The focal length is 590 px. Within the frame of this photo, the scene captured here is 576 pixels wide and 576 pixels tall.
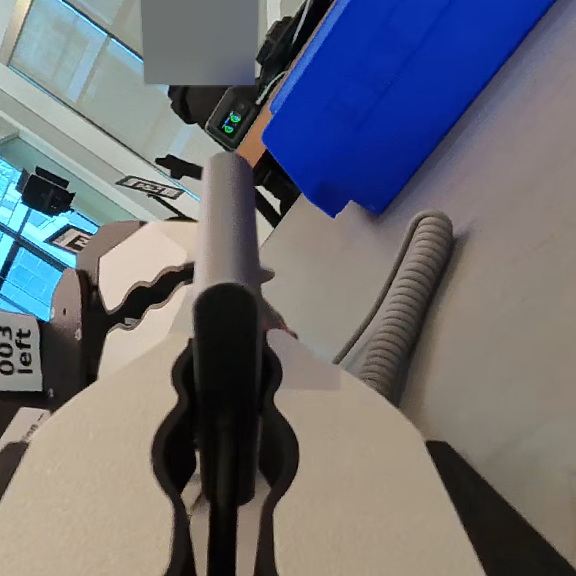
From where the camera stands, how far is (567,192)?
0.825ft

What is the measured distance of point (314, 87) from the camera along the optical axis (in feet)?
1.327

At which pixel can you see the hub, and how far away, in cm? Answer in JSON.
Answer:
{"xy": [228, 217], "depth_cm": 11.3}

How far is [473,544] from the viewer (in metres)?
0.075

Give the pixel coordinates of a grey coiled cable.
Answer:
(399,301)

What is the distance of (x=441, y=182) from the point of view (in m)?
0.380

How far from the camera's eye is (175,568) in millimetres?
67

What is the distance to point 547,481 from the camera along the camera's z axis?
160 mm
